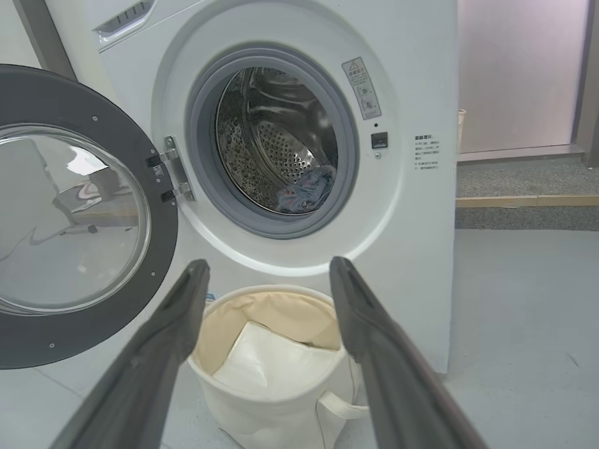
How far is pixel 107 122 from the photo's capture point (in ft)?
1.602

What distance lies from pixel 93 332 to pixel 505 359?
791mm

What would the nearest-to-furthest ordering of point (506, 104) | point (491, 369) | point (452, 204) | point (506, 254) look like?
point (452, 204)
point (491, 369)
point (506, 254)
point (506, 104)

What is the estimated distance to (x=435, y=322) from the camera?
1.792 feet

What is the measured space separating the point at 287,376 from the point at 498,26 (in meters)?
1.268

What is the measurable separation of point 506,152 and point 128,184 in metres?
1.303

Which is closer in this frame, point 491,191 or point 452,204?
point 452,204

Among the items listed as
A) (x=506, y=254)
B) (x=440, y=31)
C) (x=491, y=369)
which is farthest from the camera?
(x=506, y=254)

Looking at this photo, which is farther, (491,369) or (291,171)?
(291,171)

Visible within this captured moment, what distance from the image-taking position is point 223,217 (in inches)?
25.94

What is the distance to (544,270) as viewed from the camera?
0.859 meters

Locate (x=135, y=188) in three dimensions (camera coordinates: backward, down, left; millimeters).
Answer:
(-535, -65, 302)

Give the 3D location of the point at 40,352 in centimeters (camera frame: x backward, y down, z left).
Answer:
(-43.7, 20.4, 41.0)

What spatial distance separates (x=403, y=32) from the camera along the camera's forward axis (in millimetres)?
370

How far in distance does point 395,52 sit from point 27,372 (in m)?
1.220

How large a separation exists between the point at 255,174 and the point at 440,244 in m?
0.565

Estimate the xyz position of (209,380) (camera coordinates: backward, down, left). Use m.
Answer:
(-0.441, 0.231, 0.134)

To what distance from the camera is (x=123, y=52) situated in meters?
0.525

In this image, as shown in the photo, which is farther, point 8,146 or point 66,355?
point 66,355

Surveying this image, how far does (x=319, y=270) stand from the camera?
60.0 centimetres

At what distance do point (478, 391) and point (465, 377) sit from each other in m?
0.033

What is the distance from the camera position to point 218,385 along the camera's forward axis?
429mm

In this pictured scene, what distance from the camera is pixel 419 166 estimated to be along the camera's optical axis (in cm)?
43.6
